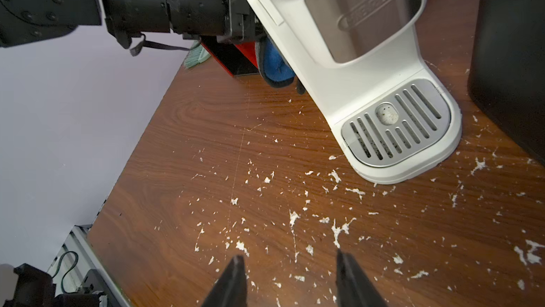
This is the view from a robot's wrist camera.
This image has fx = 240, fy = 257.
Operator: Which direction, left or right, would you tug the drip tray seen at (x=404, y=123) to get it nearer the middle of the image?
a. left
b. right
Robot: a.
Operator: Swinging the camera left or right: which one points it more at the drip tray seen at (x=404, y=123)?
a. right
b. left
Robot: a.
